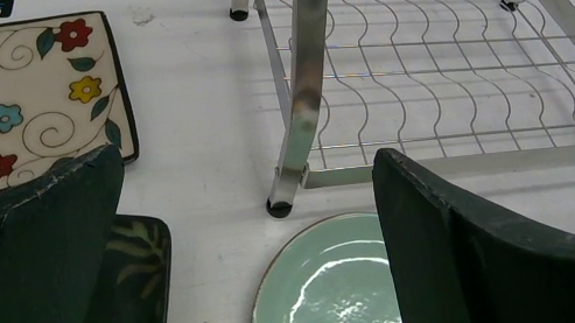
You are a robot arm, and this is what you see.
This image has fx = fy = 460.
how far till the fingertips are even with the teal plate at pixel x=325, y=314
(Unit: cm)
1.9
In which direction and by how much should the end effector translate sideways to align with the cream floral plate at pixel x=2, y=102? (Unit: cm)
left 25.1
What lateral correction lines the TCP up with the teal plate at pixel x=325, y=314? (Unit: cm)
right 5.6
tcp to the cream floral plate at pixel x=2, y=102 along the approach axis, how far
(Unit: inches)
8.0
